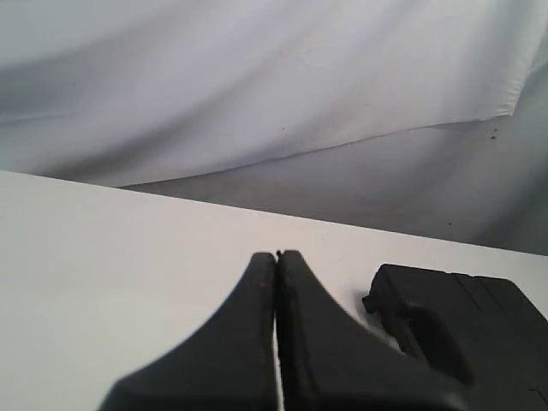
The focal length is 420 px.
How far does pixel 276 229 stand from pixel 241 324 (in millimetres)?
612

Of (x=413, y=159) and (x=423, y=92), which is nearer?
(x=423, y=92)

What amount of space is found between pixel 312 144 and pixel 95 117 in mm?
454

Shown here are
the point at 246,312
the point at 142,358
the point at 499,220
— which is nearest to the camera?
the point at 246,312

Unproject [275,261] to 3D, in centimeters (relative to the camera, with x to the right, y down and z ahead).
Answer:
(0.1, 1.9, 10.9)

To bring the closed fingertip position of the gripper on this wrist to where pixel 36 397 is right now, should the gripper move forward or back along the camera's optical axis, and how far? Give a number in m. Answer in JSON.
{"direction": "forward", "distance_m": 0.253}

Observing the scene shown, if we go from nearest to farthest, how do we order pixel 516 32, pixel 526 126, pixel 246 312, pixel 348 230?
pixel 246 312 → pixel 348 230 → pixel 516 32 → pixel 526 126

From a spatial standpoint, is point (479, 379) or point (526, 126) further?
point (526, 126)

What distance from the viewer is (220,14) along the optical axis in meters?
0.769

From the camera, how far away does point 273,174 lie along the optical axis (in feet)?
3.236

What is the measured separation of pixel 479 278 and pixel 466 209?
54.8 centimetres

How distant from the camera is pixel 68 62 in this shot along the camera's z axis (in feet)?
2.543

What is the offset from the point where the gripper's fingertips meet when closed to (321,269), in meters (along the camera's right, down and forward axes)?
(0.071, 0.090, 0.503)

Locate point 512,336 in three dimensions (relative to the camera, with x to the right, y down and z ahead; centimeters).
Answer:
(28.3, 17.7, 50.3)

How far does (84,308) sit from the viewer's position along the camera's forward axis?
1.533 ft

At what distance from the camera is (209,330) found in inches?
2.96

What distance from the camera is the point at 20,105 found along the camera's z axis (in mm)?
810

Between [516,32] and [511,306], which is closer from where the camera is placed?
[511,306]

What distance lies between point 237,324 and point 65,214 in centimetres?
59.7

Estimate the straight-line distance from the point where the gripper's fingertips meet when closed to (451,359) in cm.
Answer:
42.6

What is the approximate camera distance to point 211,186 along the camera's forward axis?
0.984m

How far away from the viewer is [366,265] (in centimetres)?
65.7

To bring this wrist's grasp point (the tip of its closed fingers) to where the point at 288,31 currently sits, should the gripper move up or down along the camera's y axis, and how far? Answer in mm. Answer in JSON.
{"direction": "up", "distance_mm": 327}

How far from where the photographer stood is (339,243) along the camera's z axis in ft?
2.280

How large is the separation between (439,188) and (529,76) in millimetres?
311

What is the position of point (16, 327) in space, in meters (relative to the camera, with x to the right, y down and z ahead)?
(-0.257, 0.142, 0.428)

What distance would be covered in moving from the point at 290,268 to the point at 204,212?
591 millimetres
